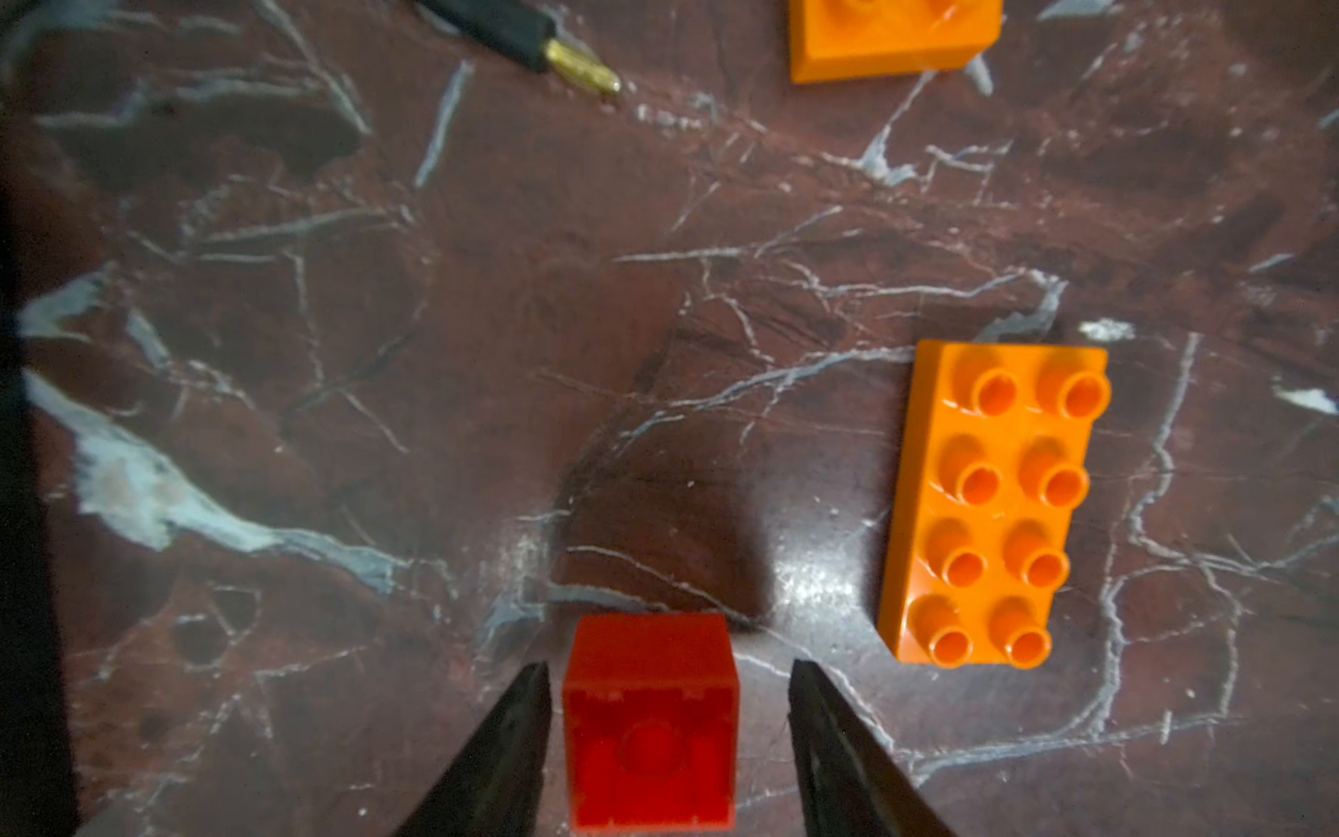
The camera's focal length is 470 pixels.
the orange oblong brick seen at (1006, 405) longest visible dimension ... 6 centimetres
